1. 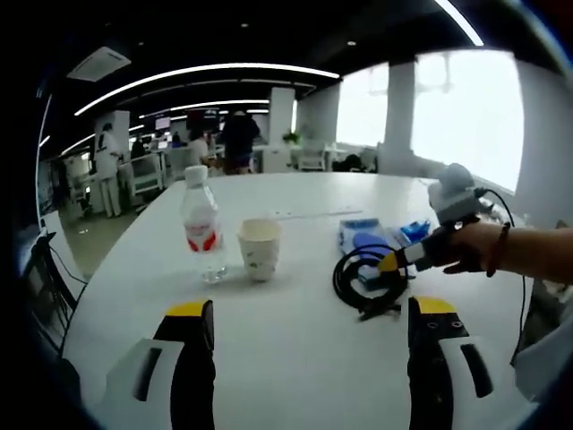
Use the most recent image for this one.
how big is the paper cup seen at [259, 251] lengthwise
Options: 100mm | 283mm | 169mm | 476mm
100mm

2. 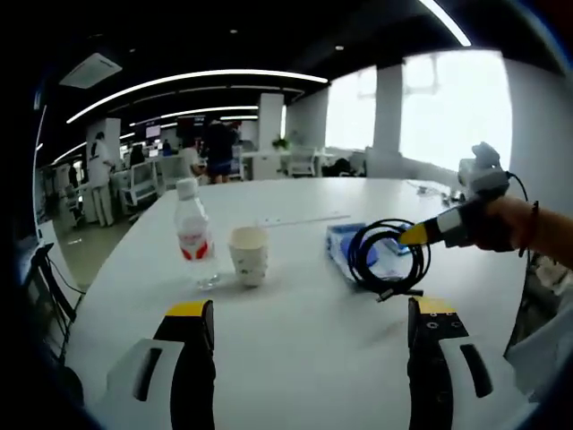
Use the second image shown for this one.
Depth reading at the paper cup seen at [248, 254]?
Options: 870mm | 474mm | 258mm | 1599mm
258mm

